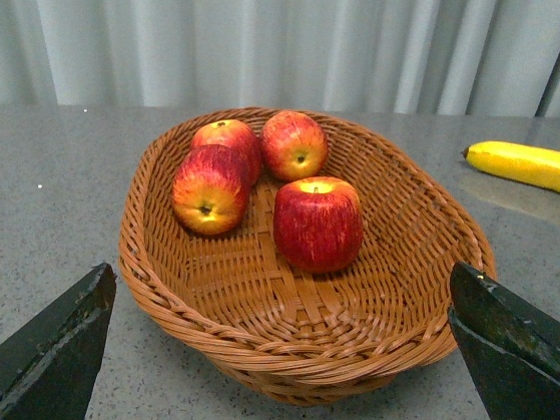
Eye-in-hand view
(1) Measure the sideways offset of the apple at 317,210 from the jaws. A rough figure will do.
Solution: Probably 43 mm to the right.
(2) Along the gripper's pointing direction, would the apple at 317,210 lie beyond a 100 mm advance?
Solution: yes
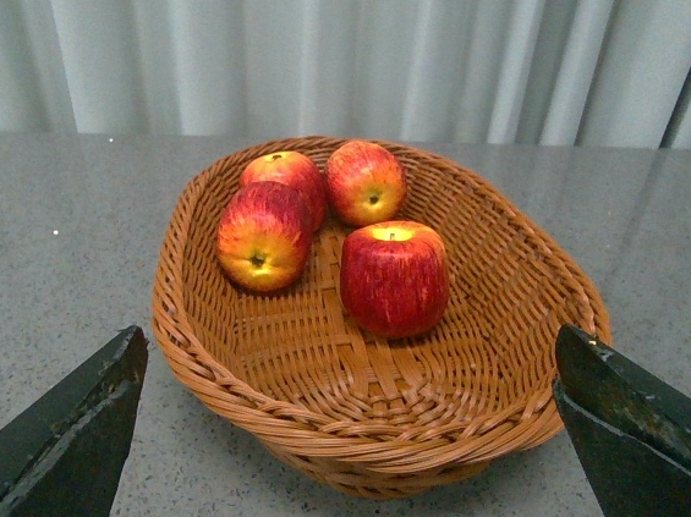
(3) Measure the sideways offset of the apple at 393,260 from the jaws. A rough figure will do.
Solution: Probably 43 mm to the right.
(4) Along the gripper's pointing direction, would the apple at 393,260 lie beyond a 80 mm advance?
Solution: yes
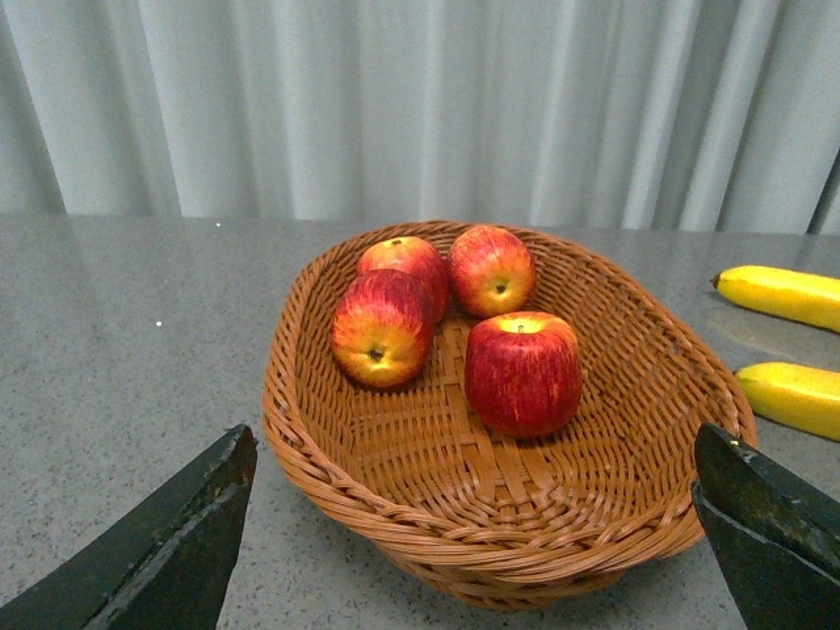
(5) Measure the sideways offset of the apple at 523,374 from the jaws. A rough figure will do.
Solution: Probably 44 mm to the right.
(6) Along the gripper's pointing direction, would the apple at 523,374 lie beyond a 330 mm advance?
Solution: no
